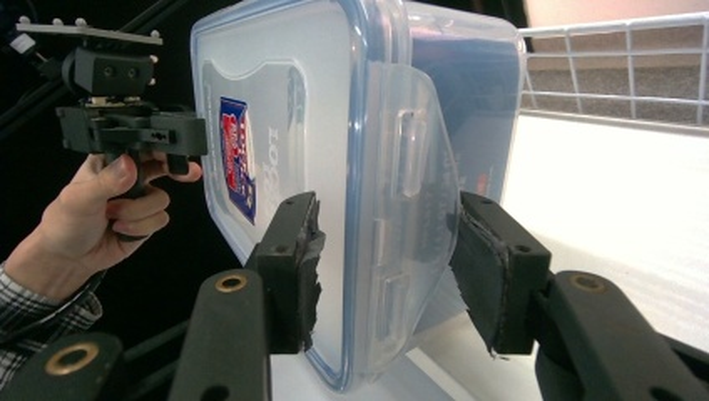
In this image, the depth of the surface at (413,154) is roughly 3.7 inches.
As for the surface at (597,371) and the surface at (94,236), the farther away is the surface at (94,236).
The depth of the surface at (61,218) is 10.1 inches.
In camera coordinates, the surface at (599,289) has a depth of 2.7 inches.
